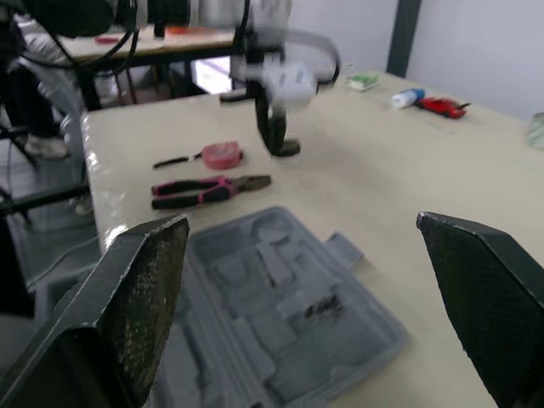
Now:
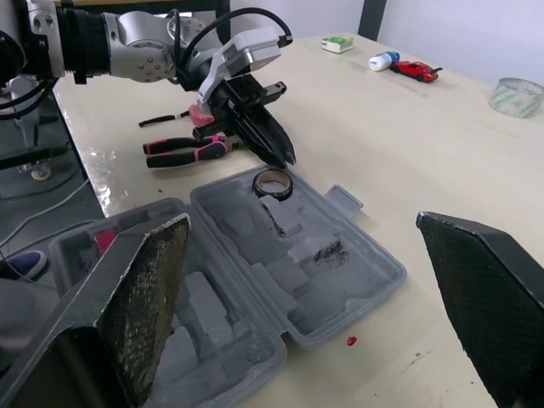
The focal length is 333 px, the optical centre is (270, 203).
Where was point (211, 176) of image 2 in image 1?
[211, 220]
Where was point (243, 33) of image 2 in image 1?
moved
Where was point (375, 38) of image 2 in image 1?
[403, 75]
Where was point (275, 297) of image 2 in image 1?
[254, 358]
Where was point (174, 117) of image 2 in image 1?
[187, 159]
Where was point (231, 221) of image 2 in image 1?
[222, 269]
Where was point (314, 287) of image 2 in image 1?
[299, 349]
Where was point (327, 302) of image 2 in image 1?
[311, 367]
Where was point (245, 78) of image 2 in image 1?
moved
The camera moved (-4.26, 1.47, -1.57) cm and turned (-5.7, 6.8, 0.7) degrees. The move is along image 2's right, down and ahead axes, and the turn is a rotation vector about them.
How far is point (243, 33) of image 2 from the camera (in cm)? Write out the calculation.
In image 1: it moved, so can't triangulate
Depth ≈ 29.8 cm
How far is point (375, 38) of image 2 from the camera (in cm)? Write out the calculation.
In image 1: (403, 75)
Lens distortion: small
Corrected for the turn = (403, 75) rotated by (5.7, -6.8, -0.7) degrees = (362, 40)
Parallax in x = 362 − 375 = -13 px
Pixels from centre = 362 − 270 = 92 px
Depth = (focal length × move right − pixels from centre × move ahead) ÷ parallax = (333 × (-4.26) − 92 × (-1.57)) ÷ (-13) = (-1418.58 − (-144.44)) ÷ (-13) = -1274.14 ÷ (-13) = 98.0 cm
